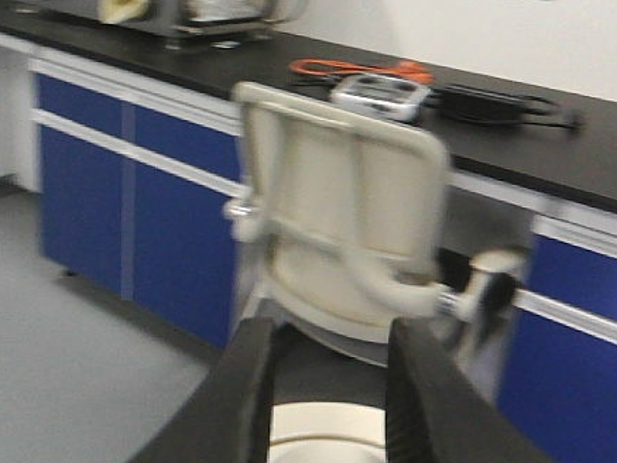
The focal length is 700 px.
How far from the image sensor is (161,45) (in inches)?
73.09

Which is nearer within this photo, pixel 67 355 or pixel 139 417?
pixel 139 417

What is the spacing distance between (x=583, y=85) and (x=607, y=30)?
0.469ft

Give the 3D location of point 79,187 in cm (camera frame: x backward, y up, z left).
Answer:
(-195.8, 12.5, 63.3)

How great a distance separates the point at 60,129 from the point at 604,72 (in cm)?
143.4

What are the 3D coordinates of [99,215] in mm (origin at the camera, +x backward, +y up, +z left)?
(-1939, 46, 573)

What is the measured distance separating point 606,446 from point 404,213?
56.2 cm

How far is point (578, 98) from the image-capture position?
66.94 inches

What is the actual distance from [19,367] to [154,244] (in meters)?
0.448

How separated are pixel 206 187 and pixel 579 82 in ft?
3.160

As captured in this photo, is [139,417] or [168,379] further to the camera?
[168,379]

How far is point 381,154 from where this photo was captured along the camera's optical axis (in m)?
1.057

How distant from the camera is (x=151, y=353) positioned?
6.211ft

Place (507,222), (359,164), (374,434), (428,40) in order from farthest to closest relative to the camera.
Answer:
(428,40), (507,222), (359,164), (374,434)

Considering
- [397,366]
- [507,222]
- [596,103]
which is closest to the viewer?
[397,366]

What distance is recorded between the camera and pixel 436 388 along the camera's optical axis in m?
0.092

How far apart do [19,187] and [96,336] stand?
45.29 inches

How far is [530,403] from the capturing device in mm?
1293

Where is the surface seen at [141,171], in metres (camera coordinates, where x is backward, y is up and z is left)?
(-1.774, 0.153, 0.421)

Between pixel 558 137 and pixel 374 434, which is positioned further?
pixel 558 137

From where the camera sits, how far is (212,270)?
1.721m

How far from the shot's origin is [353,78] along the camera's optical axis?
4.777 feet

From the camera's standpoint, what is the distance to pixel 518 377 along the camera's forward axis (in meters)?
1.292
